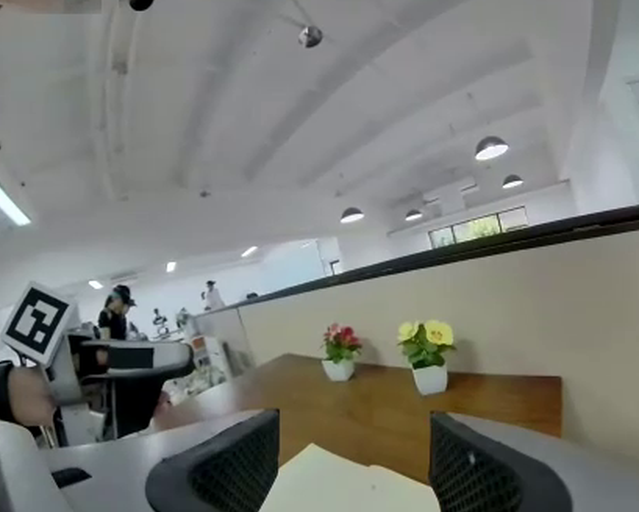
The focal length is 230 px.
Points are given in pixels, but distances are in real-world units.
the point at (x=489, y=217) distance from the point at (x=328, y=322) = 5220 millimetres
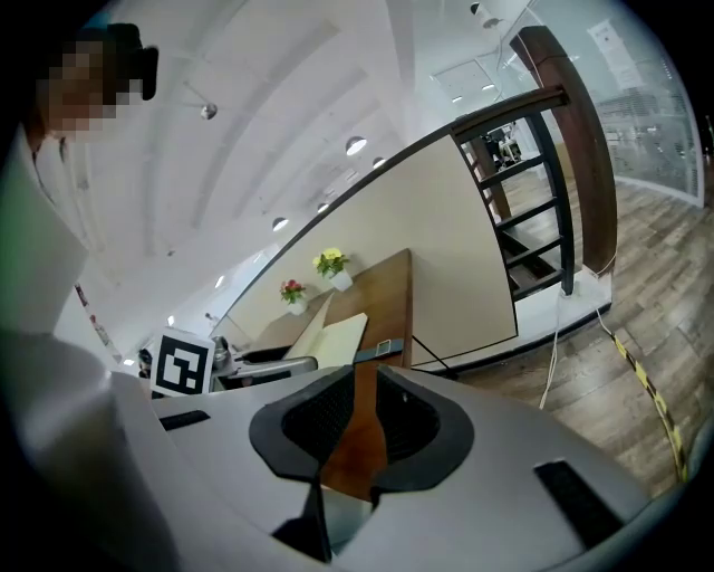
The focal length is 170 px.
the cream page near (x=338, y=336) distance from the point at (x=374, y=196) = 432 millimetres
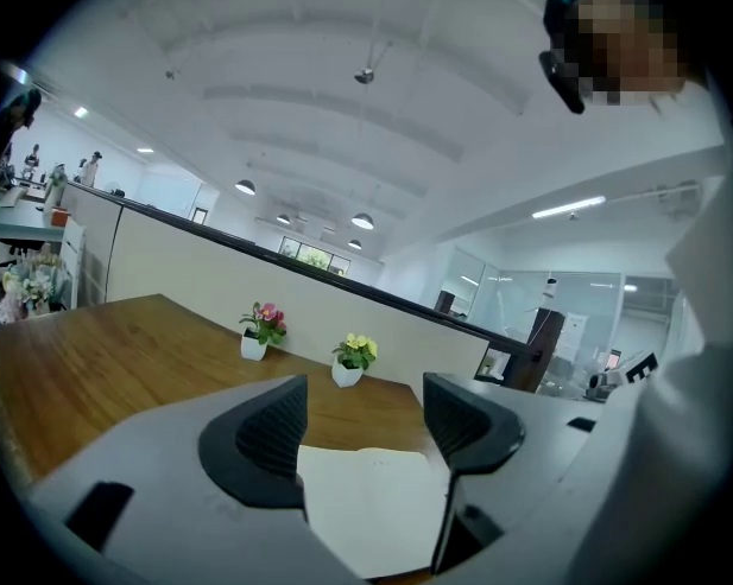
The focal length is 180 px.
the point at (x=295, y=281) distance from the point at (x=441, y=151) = 3503 millimetres
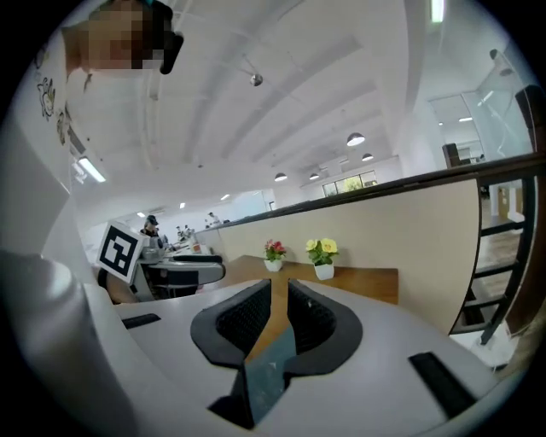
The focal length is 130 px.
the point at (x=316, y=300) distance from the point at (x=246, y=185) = 5141 millimetres
